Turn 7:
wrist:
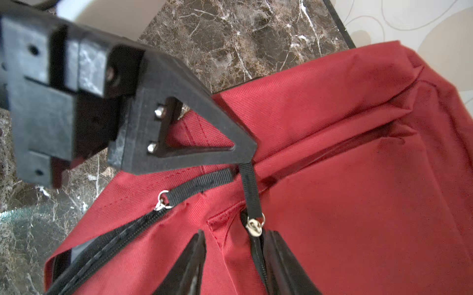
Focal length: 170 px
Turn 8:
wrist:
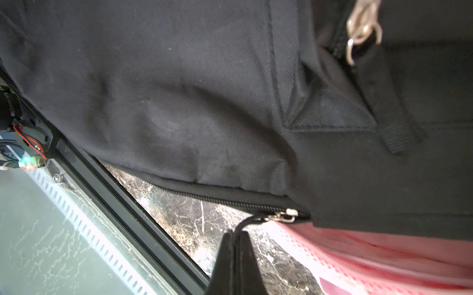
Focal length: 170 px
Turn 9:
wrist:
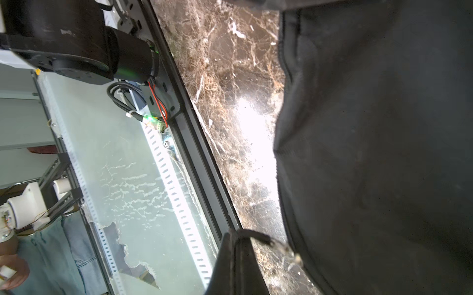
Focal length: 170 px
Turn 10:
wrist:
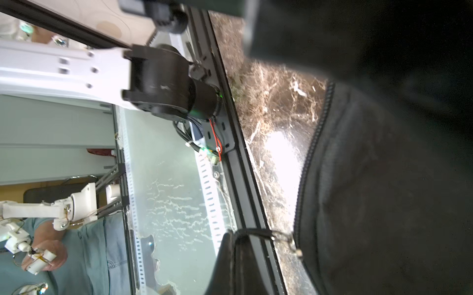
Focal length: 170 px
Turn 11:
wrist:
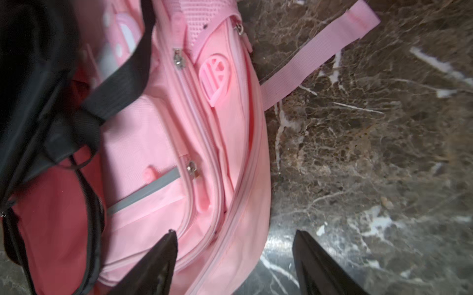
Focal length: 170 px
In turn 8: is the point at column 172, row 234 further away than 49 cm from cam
no

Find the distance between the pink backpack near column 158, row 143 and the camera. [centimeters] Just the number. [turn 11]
16.7

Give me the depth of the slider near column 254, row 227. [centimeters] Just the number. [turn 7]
11.6

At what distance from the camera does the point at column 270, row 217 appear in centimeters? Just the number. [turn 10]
26.2

